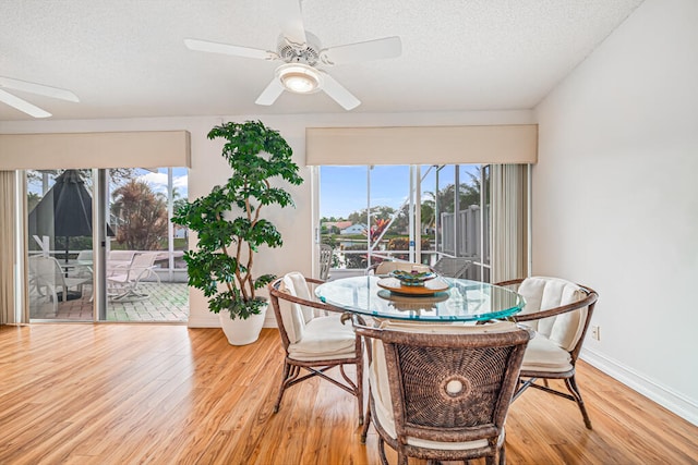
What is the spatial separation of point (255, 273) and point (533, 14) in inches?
137

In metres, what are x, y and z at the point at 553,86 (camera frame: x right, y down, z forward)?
(1.98, -1.42, 3.19)

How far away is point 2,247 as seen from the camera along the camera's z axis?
401cm

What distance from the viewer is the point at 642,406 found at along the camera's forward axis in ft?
6.77

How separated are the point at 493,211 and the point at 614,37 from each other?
6.18 ft

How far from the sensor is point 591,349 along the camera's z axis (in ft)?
8.96

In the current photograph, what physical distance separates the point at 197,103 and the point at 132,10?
1489 millimetres

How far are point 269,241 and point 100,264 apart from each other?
2.50 metres

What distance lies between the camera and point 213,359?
290cm

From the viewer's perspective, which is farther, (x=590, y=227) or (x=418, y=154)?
(x=418, y=154)

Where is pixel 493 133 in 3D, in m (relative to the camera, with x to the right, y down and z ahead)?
(1.61, -1.11, 3.68)

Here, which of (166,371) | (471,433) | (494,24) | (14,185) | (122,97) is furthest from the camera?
(14,185)

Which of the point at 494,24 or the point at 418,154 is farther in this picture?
the point at 418,154

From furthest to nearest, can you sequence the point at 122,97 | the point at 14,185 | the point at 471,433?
the point at 14,185
the point at 122,97
the point at 471,433

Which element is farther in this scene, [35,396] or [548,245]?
[548,245]

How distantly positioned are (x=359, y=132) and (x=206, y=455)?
3173mm

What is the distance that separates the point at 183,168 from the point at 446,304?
359 cm

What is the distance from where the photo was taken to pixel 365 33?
2.33 meters

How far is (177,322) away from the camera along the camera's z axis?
13.2 ft

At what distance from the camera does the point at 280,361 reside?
288 cm

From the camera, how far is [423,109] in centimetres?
374

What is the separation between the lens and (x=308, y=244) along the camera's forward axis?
3.88m

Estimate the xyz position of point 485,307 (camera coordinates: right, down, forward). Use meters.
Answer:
(0.71, 0.39, 1.71)
